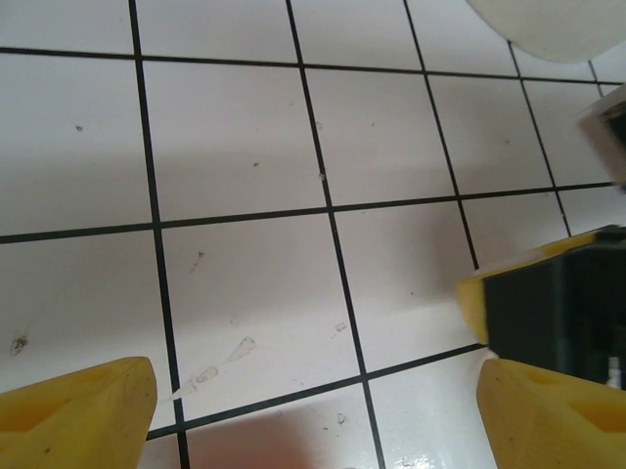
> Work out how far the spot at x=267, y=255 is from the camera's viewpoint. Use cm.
Around 22 cm.
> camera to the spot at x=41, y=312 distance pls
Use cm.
Around 18 cm.
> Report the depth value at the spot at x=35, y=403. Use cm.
Around 7 cm.
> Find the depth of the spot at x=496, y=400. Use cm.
Around 8 cm.
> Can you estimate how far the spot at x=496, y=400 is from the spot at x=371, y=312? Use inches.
Around 6 in.
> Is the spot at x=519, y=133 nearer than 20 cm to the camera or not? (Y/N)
N.
